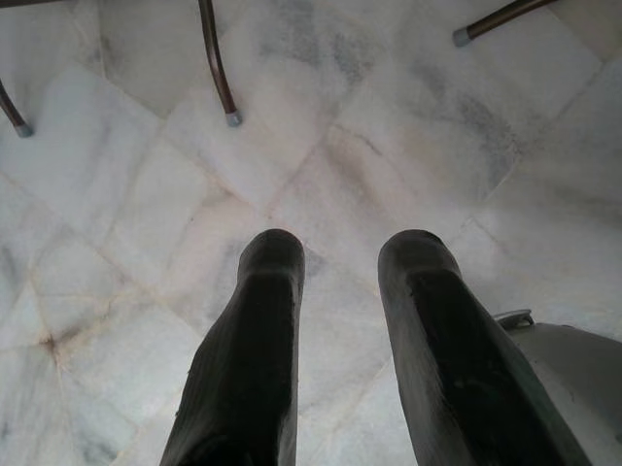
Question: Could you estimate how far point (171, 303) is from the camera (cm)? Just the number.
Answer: 74.0

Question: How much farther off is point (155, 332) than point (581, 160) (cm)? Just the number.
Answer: 14.4

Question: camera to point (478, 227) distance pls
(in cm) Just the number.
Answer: 63.1

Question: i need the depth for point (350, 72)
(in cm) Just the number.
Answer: 67.9

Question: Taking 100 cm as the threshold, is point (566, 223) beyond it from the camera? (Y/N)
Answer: N

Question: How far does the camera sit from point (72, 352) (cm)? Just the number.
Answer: 78.9

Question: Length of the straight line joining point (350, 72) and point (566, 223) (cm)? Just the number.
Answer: 41.1

